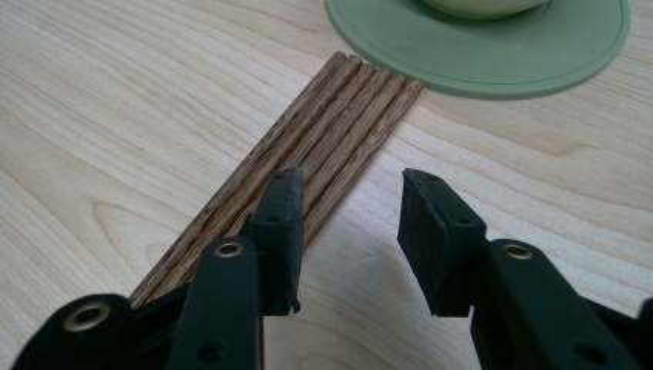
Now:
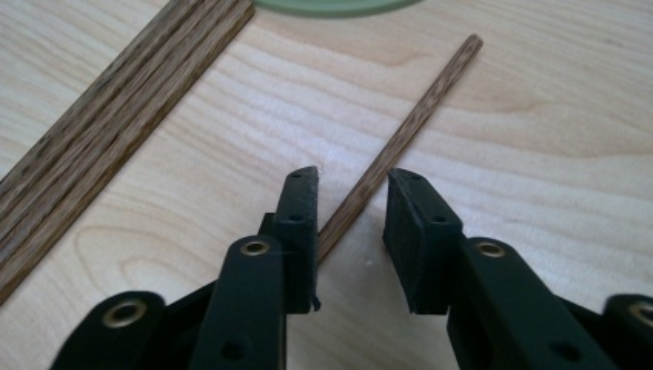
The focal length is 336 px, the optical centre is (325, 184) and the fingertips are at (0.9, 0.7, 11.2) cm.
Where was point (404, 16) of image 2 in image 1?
[557, 102]
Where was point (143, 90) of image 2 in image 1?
[308, 164]
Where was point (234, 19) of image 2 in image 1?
[391, 93]
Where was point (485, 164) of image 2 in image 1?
out of view
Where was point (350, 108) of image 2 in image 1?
[520, 199]
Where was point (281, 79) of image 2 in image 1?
[443, 161]
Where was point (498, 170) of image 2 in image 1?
out of view
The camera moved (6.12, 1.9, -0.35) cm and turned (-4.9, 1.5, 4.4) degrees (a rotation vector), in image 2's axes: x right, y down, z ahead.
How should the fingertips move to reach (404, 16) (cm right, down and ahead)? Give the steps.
Match in image 1: (557, 102)
Lens distortion: small
Without the rotation = (557, 102) rotated by (4.9, -1.5, -4.4) degrees = (542, 55)
Shift in x = 542 - 404 = 138 px
Pixels from centre = 542 - 325 = 217 px
Depth = (focal length * move right - pixels from centre * move ahead) / shift = (336 * 6.12 - 217 * (-0.35)) / 138 = (2056.32 - (-75.95)) / 138 = 2132.27 / 138 = 15.5 cm
Right of the camera = (x - centre x) * depth / focal length = (404 - 325) * 15.5 / 336 = 3.6 cm
Down from the camera = (y - centre y) * depth / focal length = (16 - 184) * 15.5 / 336 = -7.8 cm
From the fingertips = (right, down, depth) - fingertips = (3.6, -7.8, 15.5) - (0.9, 0.7, 11.2) = (2.7, -8.5, 4.3) cm
Between the fingers? no
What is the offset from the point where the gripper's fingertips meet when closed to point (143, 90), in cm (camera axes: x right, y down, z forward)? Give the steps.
Match in image 1: (308, 164)
Lens distortion: small
Without the rotation = (308, 164) rotated by (4.9, -1.5, -4.4) degrees = (296, 137)
Shift in x = 296 - 143 = 153 px
Pixels from centre = 296 - 325 = -29 px
Depth = (focal length * move right - pixels from centre * move ahead) / shift = (336 * 6.12 - (-29) * (-0.35)) / 153 = (2056.32 - 10.15) / 153 = 2046.17 / 153 = 13.4 cm
Right of the camera = (x - centre x) * depth / focal length = (143 - 325) * 13.4 / 336 = -7.3 cm
Down from the camera = (y - centre y) * depth / focal length = (90 - 184) * 13.4 / 336 = -3.7 cm
From the fingertips = (right, down, depth) - fingertips = (-7.3, -3.7, 13.4) - (0.9, 0.7, 11.2) = (-8.2, -4.4, 2.2) cm
Between the fingers? no
